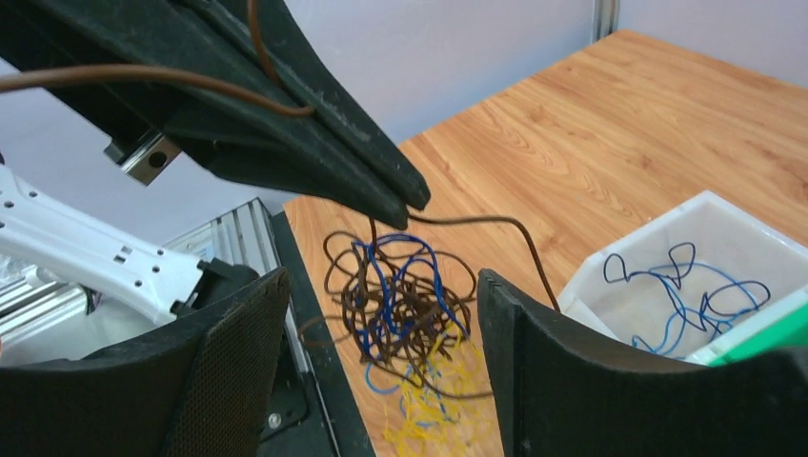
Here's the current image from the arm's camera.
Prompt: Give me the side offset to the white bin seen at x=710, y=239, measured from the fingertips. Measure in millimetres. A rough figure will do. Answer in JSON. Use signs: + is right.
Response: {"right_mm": 312}

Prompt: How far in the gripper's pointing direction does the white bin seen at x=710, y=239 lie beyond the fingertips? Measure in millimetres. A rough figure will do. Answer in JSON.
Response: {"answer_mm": 169}

